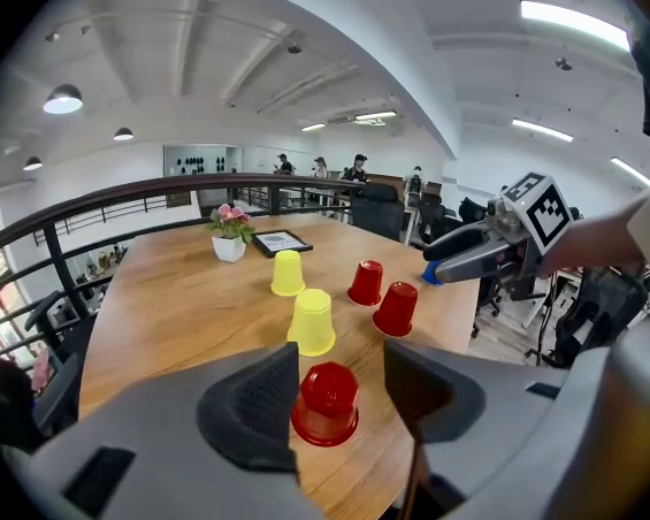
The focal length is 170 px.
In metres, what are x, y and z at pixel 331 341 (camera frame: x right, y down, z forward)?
(0.009, 0.121, 0.245)

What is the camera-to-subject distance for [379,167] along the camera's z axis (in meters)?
4.467

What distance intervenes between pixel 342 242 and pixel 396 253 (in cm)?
21.3

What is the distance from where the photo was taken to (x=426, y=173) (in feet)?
12.221

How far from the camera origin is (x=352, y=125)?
14.969 feet

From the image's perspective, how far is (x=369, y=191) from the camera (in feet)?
4.664

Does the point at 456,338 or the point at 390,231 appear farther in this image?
the point at 390,231

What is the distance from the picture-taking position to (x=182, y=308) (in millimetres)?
271

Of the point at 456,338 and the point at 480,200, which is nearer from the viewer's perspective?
the point at 456,338

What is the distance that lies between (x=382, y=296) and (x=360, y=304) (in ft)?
0.213

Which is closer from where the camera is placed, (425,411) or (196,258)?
(425,411)

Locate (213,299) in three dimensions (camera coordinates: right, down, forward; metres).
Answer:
(-0.218, 0.077, 0.308)

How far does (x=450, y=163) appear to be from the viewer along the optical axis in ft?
10.741

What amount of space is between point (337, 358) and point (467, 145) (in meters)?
5.067

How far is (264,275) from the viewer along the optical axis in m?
0.406

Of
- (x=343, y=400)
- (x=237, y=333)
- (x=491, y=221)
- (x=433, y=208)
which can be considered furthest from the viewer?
(x=433, y=208)

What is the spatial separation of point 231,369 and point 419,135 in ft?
17.489

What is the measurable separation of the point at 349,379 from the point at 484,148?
5.090 metres

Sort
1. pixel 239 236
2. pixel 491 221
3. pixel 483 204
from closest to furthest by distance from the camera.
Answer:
pixel 491 221, pixel 239 236, pixel 483 204

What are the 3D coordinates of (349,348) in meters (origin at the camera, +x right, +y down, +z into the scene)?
(0.035, 0.134, 0.244)

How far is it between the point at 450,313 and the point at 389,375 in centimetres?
34.0

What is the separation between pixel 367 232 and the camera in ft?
2.765

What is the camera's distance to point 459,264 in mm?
172
